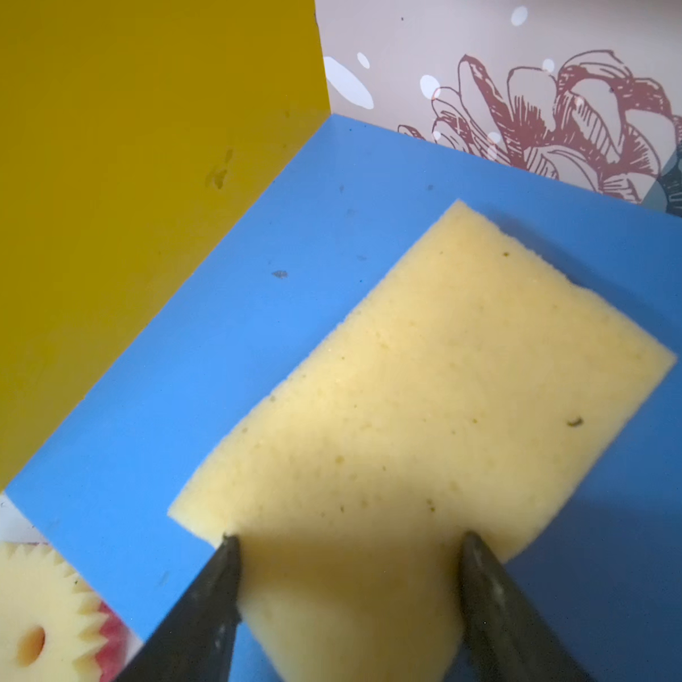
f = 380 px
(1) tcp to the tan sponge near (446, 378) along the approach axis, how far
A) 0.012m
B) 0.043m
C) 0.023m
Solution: C)
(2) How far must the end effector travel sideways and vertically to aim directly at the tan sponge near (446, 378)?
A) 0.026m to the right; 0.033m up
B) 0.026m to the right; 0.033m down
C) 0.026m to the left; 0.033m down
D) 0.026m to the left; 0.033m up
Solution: A)
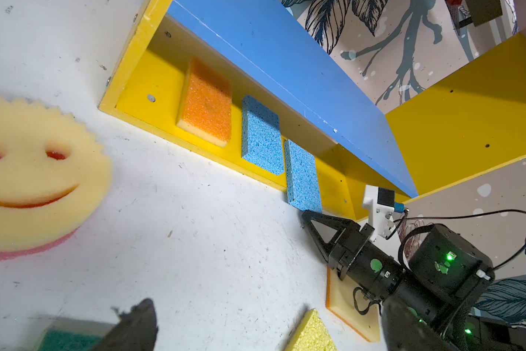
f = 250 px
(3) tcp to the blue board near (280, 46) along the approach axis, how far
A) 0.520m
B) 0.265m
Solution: B)
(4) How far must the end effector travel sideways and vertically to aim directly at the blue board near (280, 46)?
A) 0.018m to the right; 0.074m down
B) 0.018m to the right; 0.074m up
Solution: B)
